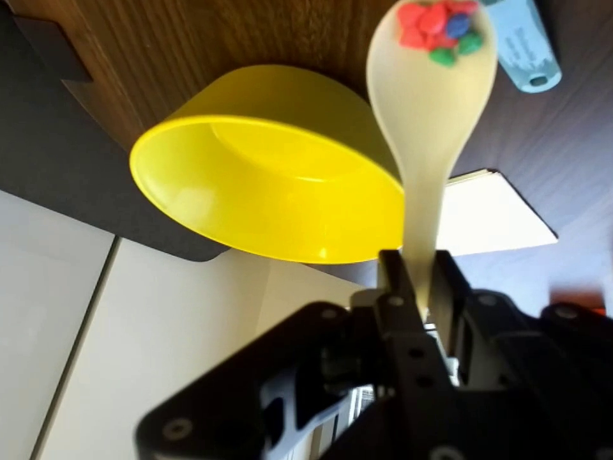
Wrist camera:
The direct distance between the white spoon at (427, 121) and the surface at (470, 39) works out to 1.0 inches.
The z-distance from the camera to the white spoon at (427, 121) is 5.4 inches.
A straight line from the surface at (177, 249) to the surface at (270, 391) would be 64.2 inches long.
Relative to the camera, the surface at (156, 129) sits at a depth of 9.6 inches.
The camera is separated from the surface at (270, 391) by 3.7 inches.
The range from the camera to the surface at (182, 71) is 11.8 inches.
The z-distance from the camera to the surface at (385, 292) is 5.3 inches.
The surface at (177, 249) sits 65.5 inches from the camera.
